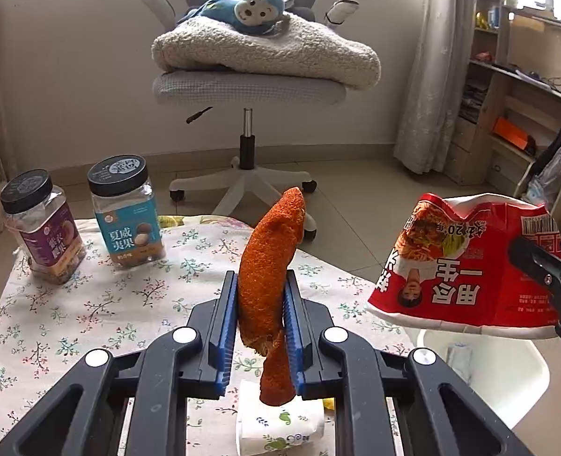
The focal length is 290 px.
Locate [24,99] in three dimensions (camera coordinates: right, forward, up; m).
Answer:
(-1.101, 0.779, 0.540)

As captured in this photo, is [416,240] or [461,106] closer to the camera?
[416,240]

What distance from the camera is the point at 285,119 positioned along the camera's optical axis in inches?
51.45

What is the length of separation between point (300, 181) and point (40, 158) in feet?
3.972

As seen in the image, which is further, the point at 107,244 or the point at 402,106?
the point at 402,106

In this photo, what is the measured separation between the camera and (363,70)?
592mm

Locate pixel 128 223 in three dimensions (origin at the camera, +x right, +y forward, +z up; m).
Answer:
(-0.218, 0.375, 0.004)

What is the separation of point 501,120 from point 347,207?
113.9 cm

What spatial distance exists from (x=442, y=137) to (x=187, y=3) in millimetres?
1344

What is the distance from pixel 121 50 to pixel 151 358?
1251 millimetres

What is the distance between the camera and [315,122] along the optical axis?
136.2 cm

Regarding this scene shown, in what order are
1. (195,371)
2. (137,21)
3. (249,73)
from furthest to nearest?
1. (137,21)
2. (249,73)
3. (195,371)

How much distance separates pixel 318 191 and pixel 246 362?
0.962 m

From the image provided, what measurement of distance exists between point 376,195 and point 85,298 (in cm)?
115.6

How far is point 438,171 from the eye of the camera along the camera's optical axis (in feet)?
4.683

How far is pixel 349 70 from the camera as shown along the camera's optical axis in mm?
589

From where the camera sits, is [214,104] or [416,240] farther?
[214,104]

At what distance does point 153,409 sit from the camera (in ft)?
0.165

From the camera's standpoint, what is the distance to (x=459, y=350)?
43.9 centimetres

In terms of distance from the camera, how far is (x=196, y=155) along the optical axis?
125.8 cm

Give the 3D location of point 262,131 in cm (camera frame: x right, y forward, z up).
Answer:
(-8.2, 130.8, 45.4)

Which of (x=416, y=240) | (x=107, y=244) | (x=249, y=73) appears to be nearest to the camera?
(x=416, y=240)

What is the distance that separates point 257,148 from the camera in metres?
1.339
